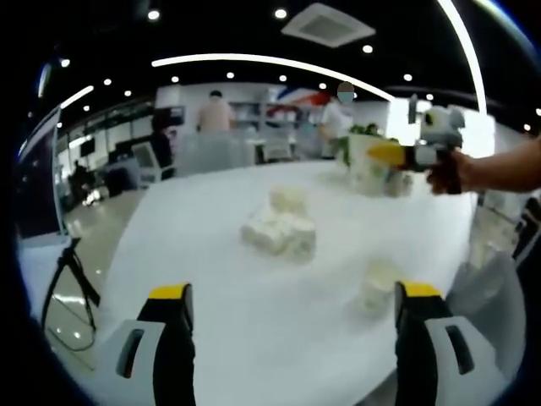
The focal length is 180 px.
Question: Which sits closer to the camera, the single paper cup at (x=378, y=284) or the white table at (x=211, y=254), in this frame?
Answer: single paper cup

Question: Which sits closer to the camera, the surface at (x=304, y=101) or the surface at (x=181, y=162), in this frame?
Answer: surface at (x=181, y=162)

Question: Which sits closer to the camera, the surface at (x=386, y=128) or the surface at (x=441, y=209), in this frame?
Answer: surface at (x=441, y=209)

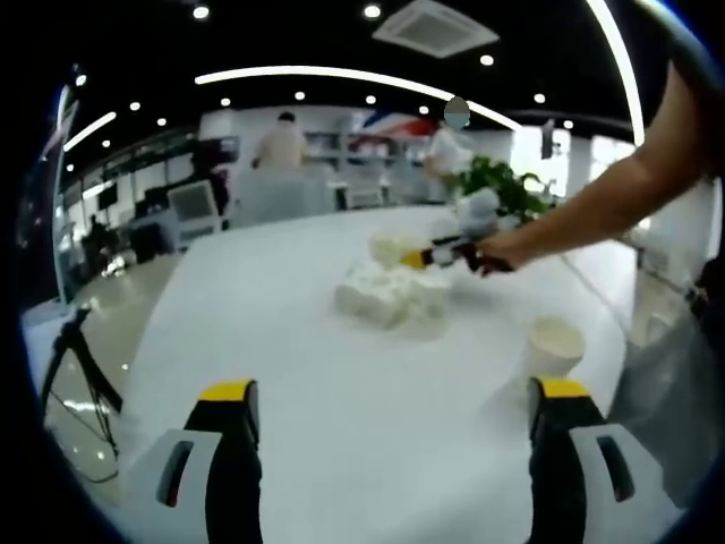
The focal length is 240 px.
Question: Which sits closer to the camera, the surface at (x=392, y=243) or the surface at (x=364, y=236), in this frame?
Answer: surface at (x=392, y=243)

Question: Which sits closer to the camera, the potted green plant at (x=503, y=183) or the surface at (x=421, y=129), in this frame?
Answer: potted green plant at (x=503, y=183)

Question: Which sits closer to the camera, the surface at (x=322, y=76) or the surface at (x=540, y=353), in this frame?
Answer: surface at (x=540, y=353)

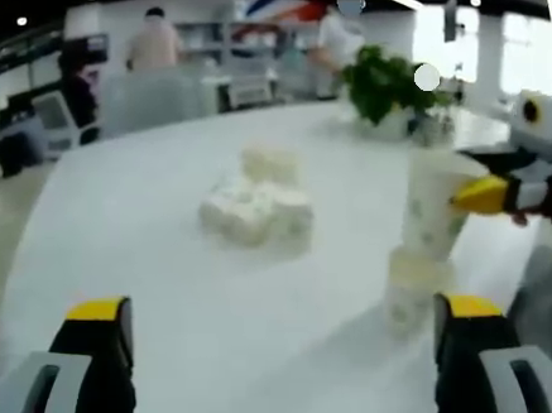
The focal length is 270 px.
Question: Which sits closer to the camera, the surface at (x=248, y=81) or the white table at (x=224, y=305), in this frame?
Answer: white table at (x=224, y=305)

Question: Which sits closer to the camera, the surface at (x=480, y=72) or the surface at (x=253, y=22), in this frame?
Answer: surface at (x=480, y=72)

Question: Which sits closer to the camera, the surface at (x=236, y=39) or the potted plant at (x=384, y=83), in this frame?
Answer: potted plant at (x=384, y=83)

